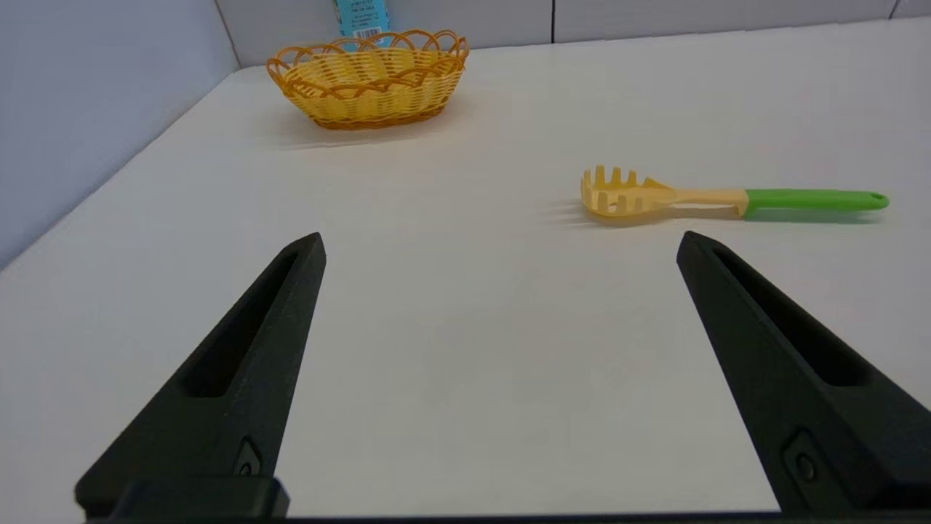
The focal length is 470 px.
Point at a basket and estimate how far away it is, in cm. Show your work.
Location: (376, 86)
Edge pixels: (284, 94), (463, 68)
Span in the image = √((463 - 284)² + (94 - 68)²) = 181 px
Real span ≈ 15.8 cm
Distance from the camera = focal length × real span / span in the image = 470 × 15.8 / 181 = 41.0 cm
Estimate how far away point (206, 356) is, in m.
0.08
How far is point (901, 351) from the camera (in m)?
0.21
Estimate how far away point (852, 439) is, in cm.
6.6
